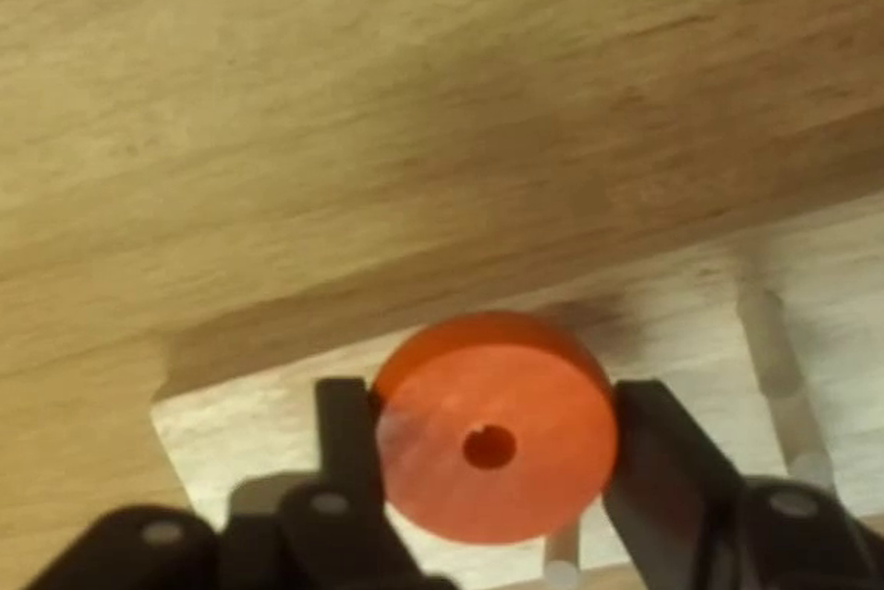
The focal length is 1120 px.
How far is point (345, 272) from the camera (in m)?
0.204
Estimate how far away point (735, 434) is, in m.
0.186
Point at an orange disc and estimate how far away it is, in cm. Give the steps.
Pixel: (496, 404)
Edges: (480, 313), (512, 542)
Span in pixels = √((512 − 480)² + (542 − 313)²) = 231 px
Physical span ≈ 3.4 cm
Distance from the camera = focal length × physical span ÷ span in pixels = 1120 × 3.4 ÷ 231 = 16.5 cm
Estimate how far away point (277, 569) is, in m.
0.122
